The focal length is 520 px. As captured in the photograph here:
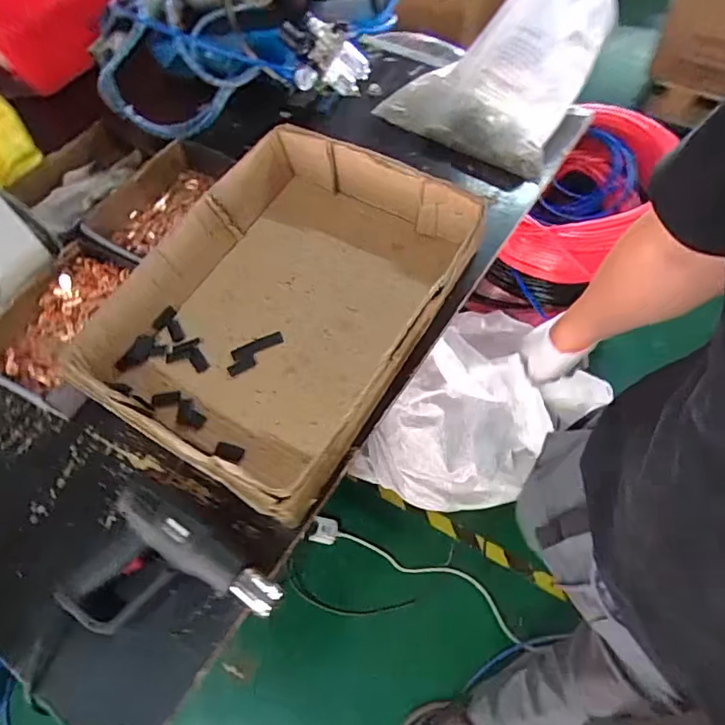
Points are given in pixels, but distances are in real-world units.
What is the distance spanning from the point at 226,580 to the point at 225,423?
21.3 cm

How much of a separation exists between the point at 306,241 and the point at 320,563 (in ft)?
2.850

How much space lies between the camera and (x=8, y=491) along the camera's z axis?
723 millimetres

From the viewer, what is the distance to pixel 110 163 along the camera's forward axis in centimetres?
94.1

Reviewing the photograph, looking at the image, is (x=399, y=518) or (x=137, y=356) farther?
(x=399, y=518)

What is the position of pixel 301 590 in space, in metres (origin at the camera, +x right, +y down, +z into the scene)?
(-0.157, 0.581, 1.338)

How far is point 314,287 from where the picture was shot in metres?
0.807

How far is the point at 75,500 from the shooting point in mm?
708

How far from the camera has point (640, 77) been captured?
230.0cm

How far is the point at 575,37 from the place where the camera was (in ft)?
2.971

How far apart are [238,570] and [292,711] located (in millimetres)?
864

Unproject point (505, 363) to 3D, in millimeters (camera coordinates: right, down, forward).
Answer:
(306, 2, 1124)

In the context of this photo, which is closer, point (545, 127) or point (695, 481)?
point (695, 481)

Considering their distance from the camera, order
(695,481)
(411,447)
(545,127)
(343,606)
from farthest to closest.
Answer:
(343,606) > (411,447) > (545,127) > (695,481)

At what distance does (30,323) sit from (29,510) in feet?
0.960

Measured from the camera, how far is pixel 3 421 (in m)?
0.763

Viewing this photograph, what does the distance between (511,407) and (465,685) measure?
64.2cm

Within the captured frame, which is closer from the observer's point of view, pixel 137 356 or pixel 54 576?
pixel 54 576

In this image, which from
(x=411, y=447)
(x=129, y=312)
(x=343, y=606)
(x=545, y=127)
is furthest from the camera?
(x=343, y=606)

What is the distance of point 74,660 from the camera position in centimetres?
61.5

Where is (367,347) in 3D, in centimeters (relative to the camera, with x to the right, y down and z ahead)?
(0.7, -2.2, 77.8)

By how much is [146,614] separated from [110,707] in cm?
9.6

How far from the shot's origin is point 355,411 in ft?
2.063
